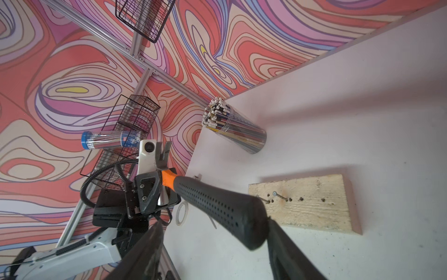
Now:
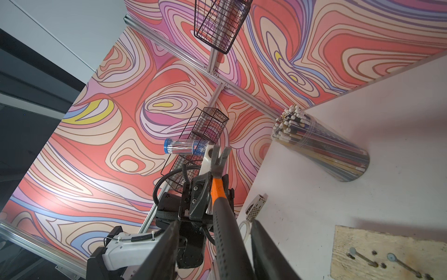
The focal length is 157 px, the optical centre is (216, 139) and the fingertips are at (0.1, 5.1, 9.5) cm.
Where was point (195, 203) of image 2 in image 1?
[147, 200]
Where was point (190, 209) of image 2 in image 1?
[141, 206]
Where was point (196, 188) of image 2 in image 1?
[143, 186]
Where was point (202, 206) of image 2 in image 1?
[155, 200]
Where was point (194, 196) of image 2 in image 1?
[144, 193]
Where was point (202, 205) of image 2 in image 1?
[155, 198]
